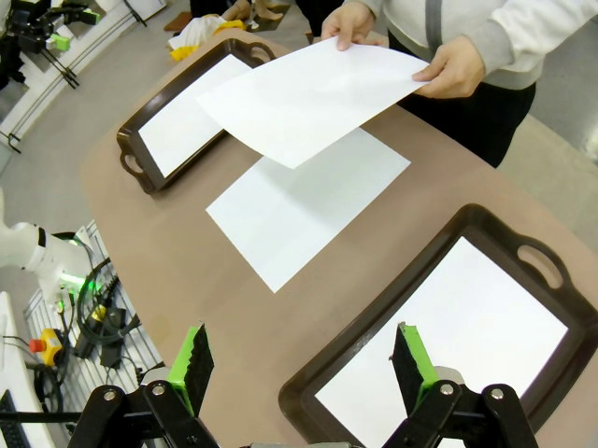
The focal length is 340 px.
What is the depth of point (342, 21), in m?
0.471
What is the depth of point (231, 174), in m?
0.599
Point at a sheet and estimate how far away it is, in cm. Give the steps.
Pixel: (281, 212)
Endpoints: (239, 251), (366, 133)
Size in pixels = √((366 - 239)² + (251 - 133)²) = 173 px
Physical size ≈ 29.2 cm
Depth = focal length · physical size / size in pixels = 340 · 29.2 / 173 = 57.4 cm
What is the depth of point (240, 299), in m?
0.503
